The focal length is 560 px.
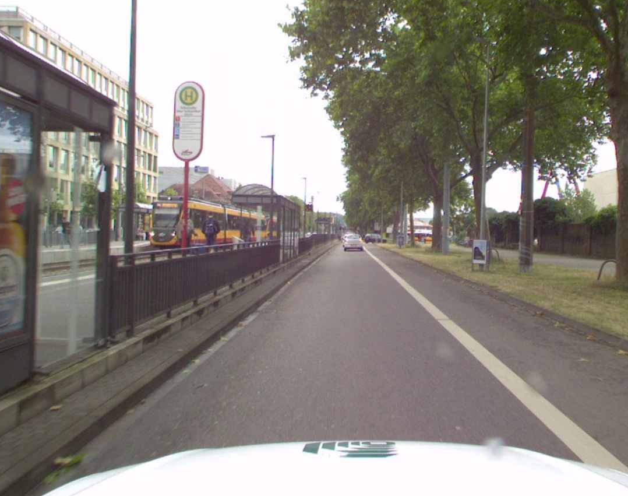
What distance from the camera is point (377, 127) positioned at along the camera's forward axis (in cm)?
2985

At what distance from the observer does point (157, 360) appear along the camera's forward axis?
6478 millimetres

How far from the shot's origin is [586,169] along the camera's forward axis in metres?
39.5

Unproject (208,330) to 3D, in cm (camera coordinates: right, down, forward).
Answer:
(-155, 119, 848)

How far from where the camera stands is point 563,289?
1385cm

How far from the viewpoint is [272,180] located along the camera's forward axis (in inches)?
793

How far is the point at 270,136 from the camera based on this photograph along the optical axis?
2007 centimetres

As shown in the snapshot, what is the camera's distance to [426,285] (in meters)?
16.7

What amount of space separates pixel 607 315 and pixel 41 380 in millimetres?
8605

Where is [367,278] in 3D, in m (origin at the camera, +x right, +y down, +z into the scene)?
(1.86, 1.04, 19.50)

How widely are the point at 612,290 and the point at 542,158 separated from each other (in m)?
27.6

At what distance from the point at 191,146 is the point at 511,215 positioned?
49074mm

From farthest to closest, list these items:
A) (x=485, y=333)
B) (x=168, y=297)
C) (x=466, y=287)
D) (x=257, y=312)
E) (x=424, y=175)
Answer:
(x=424, y=175)
(x=466, y=287)
(x=257, y=312)
(x=485, y=333)
(x=168, y=297)

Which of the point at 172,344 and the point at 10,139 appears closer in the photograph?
the point at 10,139

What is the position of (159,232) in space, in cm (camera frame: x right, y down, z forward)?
(-965, -102, 3600)

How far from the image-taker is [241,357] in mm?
7157

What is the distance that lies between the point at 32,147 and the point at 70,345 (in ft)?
7.98

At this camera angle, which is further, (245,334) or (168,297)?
(245,334)

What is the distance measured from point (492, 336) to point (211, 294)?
5121 mm

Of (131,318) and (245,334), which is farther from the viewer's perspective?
(245,334)

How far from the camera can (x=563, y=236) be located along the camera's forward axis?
40.3m

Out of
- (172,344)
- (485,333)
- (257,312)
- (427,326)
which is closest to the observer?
(172,344)

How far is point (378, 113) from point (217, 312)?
66.6ft
